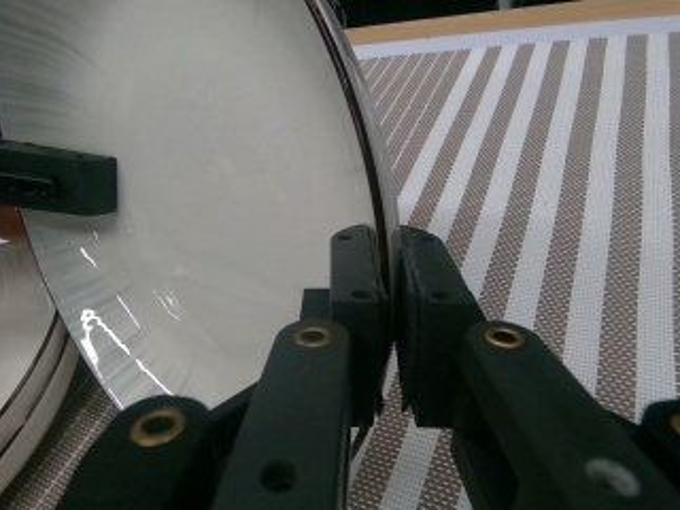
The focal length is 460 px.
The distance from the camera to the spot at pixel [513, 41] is 33.4 centimetres.
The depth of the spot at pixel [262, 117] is 12.7 centimetres.
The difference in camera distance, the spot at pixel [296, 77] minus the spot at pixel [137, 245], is -6.8 centimetres.
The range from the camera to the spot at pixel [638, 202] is 20.0 centimetres.
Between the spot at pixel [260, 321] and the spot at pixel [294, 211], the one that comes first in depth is the spot at pixel [294, 211].
